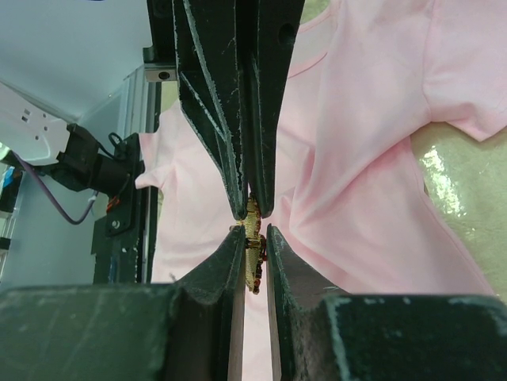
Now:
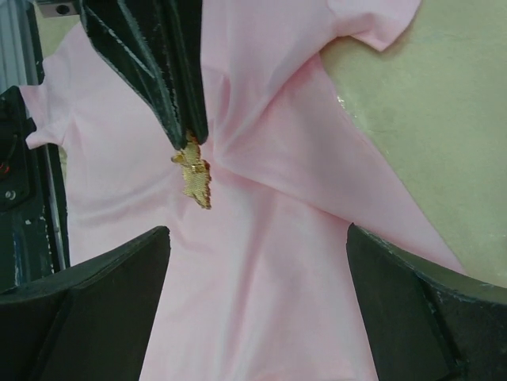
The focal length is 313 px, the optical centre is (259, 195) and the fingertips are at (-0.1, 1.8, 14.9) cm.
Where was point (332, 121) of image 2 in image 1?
[415, 207]
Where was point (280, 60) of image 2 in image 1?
[368, 138]
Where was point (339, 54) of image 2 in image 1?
[432, 138]
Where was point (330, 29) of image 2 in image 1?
[423, 115]
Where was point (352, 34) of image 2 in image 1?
[448, 121]
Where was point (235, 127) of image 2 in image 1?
[314, 199]
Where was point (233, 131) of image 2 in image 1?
[312, 203]
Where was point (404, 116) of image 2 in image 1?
[502, 214]
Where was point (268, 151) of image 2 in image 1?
[343, 229]
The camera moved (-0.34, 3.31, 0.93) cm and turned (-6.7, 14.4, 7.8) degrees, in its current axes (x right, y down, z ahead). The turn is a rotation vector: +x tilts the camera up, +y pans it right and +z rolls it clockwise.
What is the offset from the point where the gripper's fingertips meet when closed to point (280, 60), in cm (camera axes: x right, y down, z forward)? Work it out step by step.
Same point in image 1: (368, 138)
Lens distortion: small
Corrected for the turn = (368, 138) rotated by (6.7, -14.4, -7.8) degrees = (277, 94)
Shift in y = 94 - 60 = 34 px
Pixels from centre = 94 - 195 = -101 px
Depth = (focal length * move down - pixels from centre * move ahead) / shift = (313 * 3.31 - (-101) * 0.93) / 34 = (1036.03 - (-93.93)) / 34 = 1129.96 / 34 = 33.2 cm
Right of the camera = (x - centre x) * depth / focal length = (280 - 259) * 33.2 / 313 = 2.2 cm
Down from the camera = (y - centre y) * depth / focal length = (60 - 195) * 33.2 / 313 = -14.3 cm
Offset = (right, down, depth) - fingertips = (2.2, -14.3, 33.2) - (-0.1, 1.8, 14.9) = (2.3, -16.1, 18.3) cm
Would closing now pinch that exact spot? no
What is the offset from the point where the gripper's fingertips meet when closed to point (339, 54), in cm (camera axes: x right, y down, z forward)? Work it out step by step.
Same point in image 1: (432, 138)
Lens distortion: small
Corrected for the turn = (432, 138) rotated by (6.7, -14.4, -7.8) degrees = (333, 90)
Shift in y = 90 - 54 = 36 px
Pixels from centre = 90 - 195 = -105 px
Depth = (focal length * move down - pixels from centre * move ahead) / shift = (313 * 3.31 - (-105) * 0.93) / 36 = (1036.03 - (-97.65)) / 36 = 1133.68 / 36 = 31.5 cm
Right of the camera = (x - centre x) * depth / focal length = (339 - 259) * 31.5 / 313 = 8.1 cm
Down from the camera = (y - centre y) * depth / focal length = (54 - 195) * 31.5 / 313 = -14.2 cm
Offset = (right, down, depth) - fingertips = (8.1, -14.2, 31.5) - (-0.1, 1.8, 14.9) = (8.2, -16.0, 16.6) cm
Would closing now pinch that exact spot? no
